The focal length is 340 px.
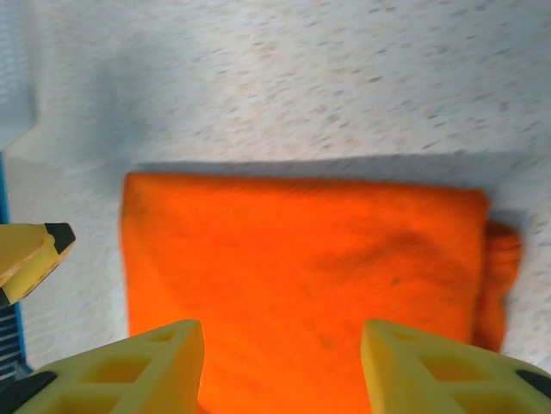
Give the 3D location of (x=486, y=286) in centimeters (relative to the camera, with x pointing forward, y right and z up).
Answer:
(13.6, 8.6, -3.1)

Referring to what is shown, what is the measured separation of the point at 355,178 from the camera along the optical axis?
0.568 feet

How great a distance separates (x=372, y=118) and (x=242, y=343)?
15.9cm

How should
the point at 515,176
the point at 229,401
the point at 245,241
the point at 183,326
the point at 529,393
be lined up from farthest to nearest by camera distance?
the point at 229,401
the point at 245,241
the point at 515,176
the point at 183,326
the point at 529,393

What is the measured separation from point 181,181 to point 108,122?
0.455 ft

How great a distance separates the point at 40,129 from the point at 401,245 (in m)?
0.48

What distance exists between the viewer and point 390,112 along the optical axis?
0.527 ft

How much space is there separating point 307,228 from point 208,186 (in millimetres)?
82

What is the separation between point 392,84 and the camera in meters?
0.16

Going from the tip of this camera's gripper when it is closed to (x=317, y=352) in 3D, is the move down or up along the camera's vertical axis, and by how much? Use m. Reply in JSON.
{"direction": "down", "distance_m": 0.044}

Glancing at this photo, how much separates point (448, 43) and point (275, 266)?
0.14 m

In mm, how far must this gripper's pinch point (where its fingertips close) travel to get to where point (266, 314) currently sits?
114

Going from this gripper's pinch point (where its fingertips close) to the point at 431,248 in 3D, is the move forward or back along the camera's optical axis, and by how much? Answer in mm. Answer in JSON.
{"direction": "forward", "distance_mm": 44}

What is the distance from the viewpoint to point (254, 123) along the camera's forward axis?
21.3cm

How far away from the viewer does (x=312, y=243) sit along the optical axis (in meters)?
0.17

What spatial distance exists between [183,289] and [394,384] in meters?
0.20

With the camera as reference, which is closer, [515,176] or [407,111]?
[515,176]

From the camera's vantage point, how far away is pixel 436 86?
0.15 metres

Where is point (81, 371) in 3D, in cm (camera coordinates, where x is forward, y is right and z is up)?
(6.4, -3.8, -3.1)

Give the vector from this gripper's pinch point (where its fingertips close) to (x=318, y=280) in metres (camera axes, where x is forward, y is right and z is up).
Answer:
(0.082, 0.021, -0.002)

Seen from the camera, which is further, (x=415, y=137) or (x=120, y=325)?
(x=120, y=325)

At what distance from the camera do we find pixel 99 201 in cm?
35.3

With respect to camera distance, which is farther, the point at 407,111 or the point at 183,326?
the point at 407,111

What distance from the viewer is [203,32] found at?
23.2 centimetres

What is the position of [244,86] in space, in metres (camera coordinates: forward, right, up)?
(0.214, -0.021, 0.079)

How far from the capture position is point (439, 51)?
0.14 m

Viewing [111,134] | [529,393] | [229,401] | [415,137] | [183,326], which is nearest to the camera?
[529,393]
